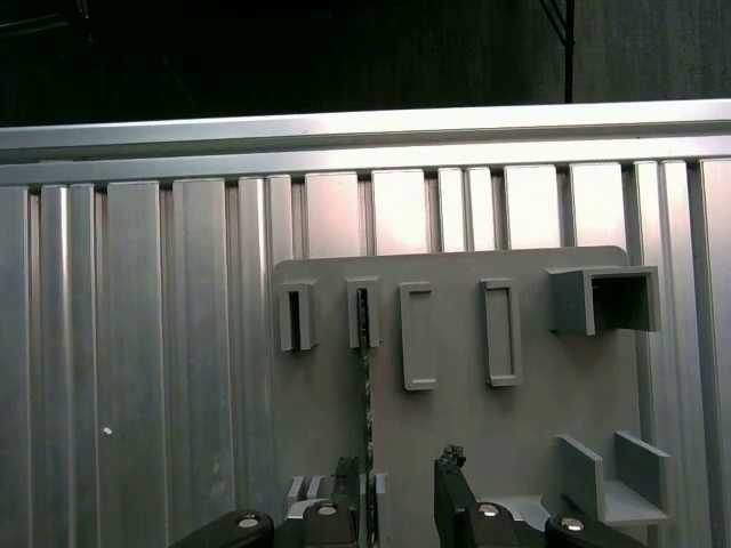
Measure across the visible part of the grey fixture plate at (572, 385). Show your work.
Actual span: about 20.9 cm
Edge pixels: (275, 407), (636, 391)
Apparent span = sqrt((636 - 275)^2 + (407 - 391)^2) = 361 px
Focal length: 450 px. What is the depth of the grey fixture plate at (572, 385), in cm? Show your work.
Depth = focal length * actual span / apparent span = 450 * 20.9 / 361 = 26.1 cm
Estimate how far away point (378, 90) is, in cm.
111.9
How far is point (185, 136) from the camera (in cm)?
27.0
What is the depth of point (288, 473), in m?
0.258
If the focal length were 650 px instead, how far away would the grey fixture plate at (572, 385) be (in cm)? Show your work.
Depth = focal length * actual span / apparent span = 650 * 20.9 / 361 = 37.6 cm
